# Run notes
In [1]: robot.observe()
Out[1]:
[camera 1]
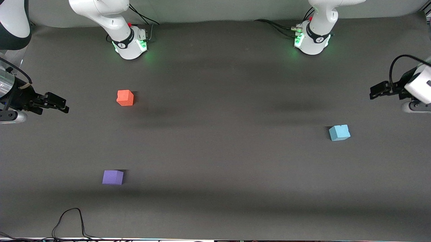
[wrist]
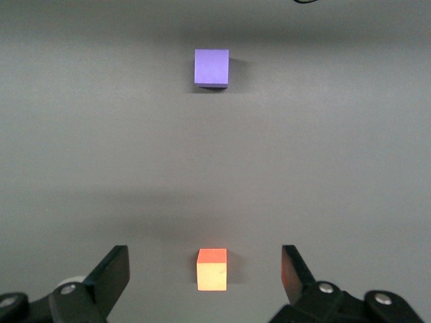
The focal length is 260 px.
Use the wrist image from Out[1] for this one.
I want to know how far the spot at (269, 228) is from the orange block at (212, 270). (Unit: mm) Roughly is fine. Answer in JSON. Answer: {"result_mm": 152}
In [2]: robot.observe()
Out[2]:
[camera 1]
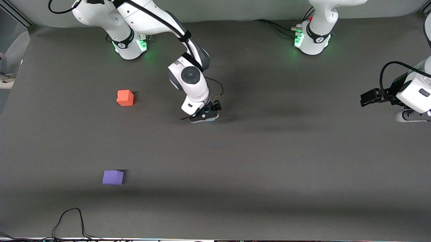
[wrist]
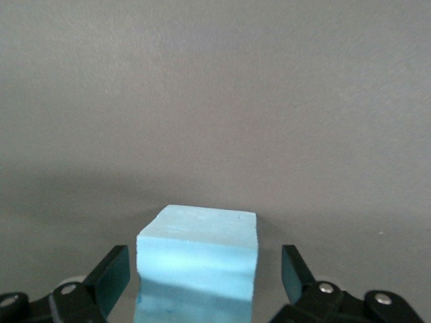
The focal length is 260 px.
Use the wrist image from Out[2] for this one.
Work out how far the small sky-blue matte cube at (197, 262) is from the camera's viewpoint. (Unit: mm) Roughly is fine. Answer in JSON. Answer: {"result_mm": 127}
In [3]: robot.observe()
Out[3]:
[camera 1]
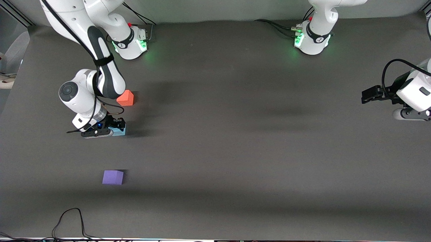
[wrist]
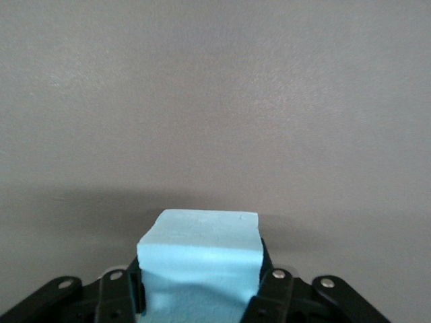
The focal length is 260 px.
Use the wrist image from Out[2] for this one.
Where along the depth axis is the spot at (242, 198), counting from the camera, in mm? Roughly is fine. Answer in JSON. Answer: {"result_mm": 181}
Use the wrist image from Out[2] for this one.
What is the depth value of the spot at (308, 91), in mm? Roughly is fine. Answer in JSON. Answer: {"result_mm": 170}
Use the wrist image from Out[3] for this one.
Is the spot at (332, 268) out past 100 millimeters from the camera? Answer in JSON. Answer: {"result": true}
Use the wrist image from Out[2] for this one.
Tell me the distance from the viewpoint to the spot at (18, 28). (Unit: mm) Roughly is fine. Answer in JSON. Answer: {"result_mm": 177}
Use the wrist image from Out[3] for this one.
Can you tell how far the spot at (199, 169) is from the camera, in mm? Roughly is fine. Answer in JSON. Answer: {"result_mm": 206}
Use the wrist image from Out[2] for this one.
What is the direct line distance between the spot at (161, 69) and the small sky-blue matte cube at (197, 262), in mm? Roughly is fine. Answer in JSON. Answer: {"result_mm": 124}
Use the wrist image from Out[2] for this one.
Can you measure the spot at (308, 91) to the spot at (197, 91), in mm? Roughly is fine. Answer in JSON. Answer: {"result_mm": 73}
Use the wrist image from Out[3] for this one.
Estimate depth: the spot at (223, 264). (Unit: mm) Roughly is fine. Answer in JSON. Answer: {"result_mm": 123}
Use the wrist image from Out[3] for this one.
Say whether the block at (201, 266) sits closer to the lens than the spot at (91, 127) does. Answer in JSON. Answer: {"result": true}
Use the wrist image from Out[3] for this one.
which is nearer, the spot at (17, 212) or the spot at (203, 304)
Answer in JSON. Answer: {"result": "spot at (203, 304)"}
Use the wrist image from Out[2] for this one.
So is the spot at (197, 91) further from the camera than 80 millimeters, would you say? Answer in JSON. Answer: {"result": true}
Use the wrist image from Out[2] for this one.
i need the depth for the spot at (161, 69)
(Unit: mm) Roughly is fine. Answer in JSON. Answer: {"result_mm": 174}
